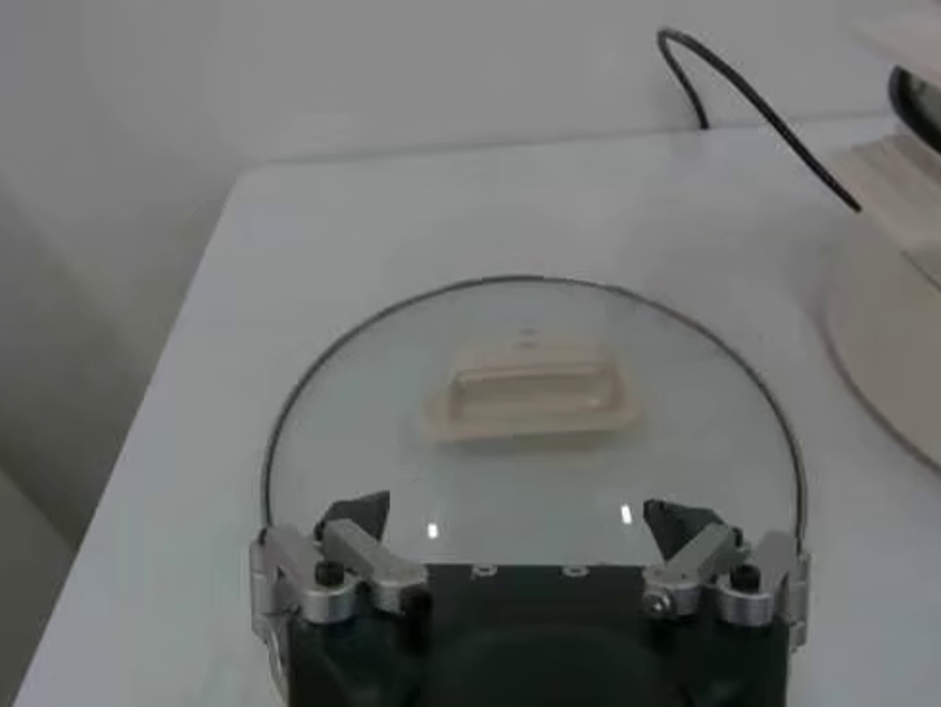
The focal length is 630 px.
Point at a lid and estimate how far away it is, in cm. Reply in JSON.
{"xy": [530, 400], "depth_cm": 31.7}
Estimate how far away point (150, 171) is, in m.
0.57
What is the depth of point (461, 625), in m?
0.14
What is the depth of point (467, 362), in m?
0.32
